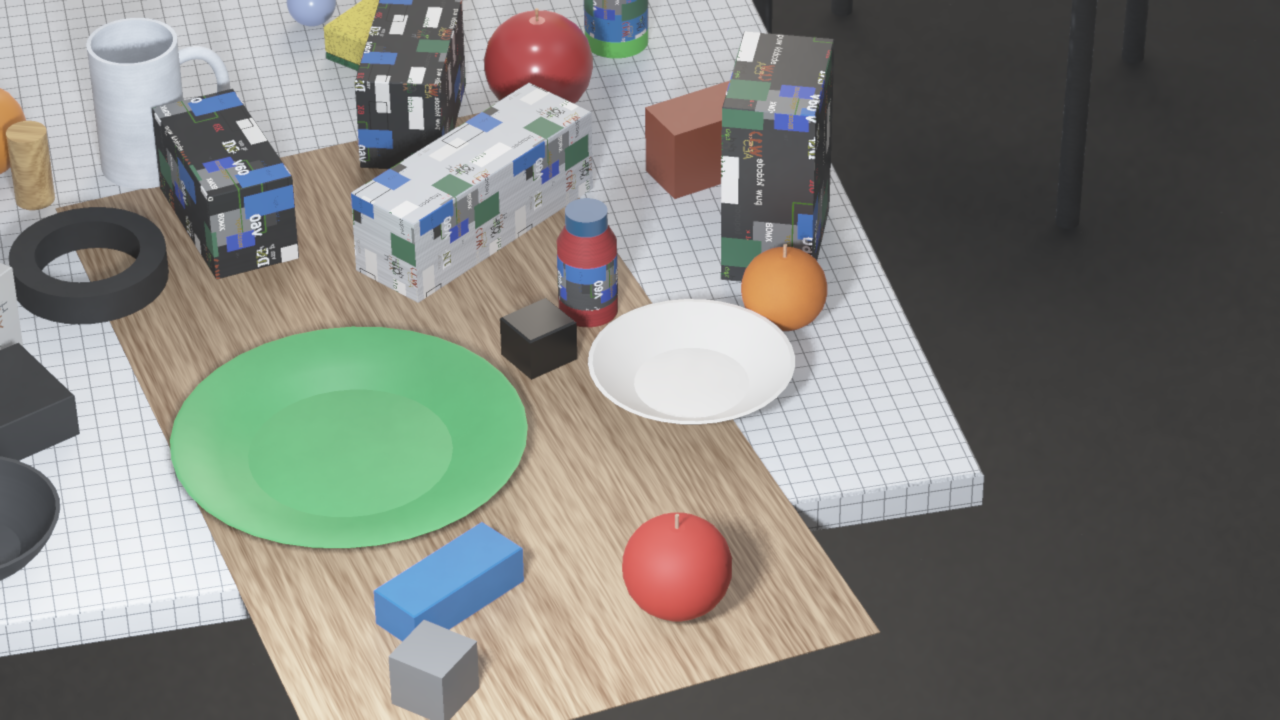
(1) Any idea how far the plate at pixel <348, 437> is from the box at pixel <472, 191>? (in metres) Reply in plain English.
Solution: Looks like 0.23 m.
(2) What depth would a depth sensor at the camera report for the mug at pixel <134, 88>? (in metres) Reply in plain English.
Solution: Roughly 2.59 m.
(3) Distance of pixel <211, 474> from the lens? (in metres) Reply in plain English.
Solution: Roughly 2.35 m.
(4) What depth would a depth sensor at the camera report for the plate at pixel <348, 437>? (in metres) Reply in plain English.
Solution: About 2.40 m.
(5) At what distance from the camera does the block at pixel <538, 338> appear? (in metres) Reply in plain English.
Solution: Approximately 2.44 m.
